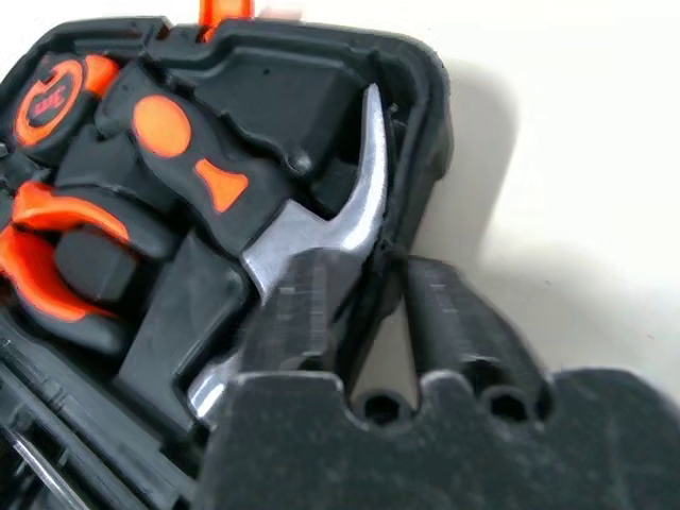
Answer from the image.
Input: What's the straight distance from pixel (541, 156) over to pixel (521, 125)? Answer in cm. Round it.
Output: 1 centimetre
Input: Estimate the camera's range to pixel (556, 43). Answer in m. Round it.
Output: 0.12 metres
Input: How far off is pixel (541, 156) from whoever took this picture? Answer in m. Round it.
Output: 0.11 metres
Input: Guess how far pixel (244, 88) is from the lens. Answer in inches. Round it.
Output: 5 inches
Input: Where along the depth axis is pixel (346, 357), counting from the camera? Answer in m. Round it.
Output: 0.10 metres
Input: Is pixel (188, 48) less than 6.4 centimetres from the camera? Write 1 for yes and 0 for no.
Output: 0
